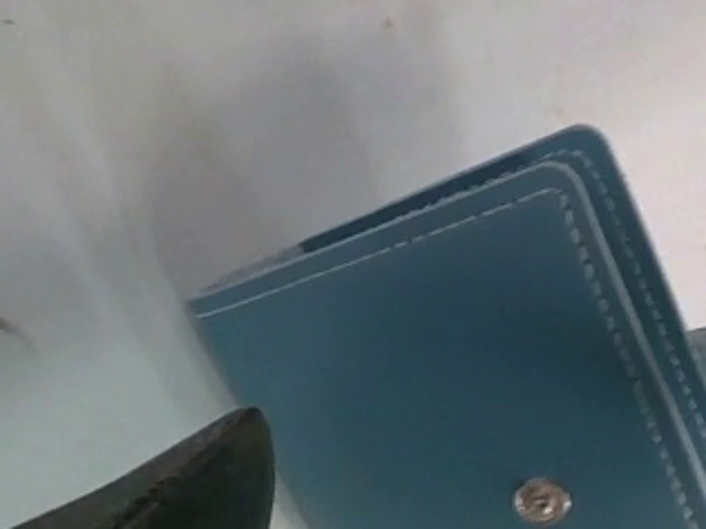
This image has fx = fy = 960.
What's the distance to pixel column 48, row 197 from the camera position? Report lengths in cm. 17.1 cm
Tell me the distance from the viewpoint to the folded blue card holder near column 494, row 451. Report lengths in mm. 156 mm
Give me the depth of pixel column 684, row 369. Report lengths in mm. 139 mm
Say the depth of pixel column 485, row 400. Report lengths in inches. 6.0 in
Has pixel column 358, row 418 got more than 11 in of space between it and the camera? no
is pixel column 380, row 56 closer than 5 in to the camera no
